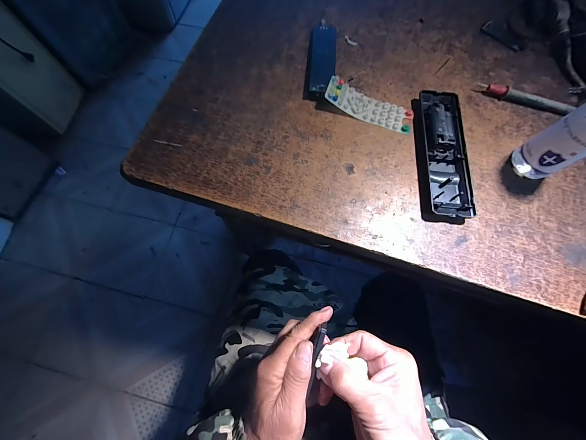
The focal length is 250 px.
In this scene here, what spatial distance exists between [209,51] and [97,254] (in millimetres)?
971

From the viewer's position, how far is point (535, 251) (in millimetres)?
226

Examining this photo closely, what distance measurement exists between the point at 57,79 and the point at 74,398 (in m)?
1.208

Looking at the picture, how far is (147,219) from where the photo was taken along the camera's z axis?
98.4 centimetres

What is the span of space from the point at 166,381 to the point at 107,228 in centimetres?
60.1

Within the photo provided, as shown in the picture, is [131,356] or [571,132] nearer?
[571,132]

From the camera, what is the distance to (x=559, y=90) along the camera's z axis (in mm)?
290

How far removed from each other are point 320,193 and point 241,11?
0.860 ft

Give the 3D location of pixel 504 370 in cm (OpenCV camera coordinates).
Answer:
(66.2, 47.2, 78.3)

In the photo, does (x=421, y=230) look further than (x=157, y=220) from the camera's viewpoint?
No

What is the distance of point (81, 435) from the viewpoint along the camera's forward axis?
75.2 cm

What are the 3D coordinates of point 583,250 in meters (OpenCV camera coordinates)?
(0.264, 0.028, 0.227)

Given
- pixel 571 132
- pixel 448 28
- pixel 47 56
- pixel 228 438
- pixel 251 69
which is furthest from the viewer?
pixel 47 56

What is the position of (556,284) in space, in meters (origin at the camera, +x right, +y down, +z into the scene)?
(0.229, 0.056, 0.217)

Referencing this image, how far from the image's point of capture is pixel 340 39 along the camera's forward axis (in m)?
0.298

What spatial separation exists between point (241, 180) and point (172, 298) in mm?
851

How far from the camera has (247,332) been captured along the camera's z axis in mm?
456

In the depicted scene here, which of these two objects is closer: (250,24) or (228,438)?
(228,438)

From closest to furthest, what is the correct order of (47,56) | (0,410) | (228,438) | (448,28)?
1. (228,438)
2. (448,28)
3. (0,410)
4. (47,56)

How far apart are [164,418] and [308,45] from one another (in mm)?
1062

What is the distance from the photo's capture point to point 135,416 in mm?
783

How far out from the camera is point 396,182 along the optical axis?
0.243 meters

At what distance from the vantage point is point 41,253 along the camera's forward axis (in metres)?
0.898
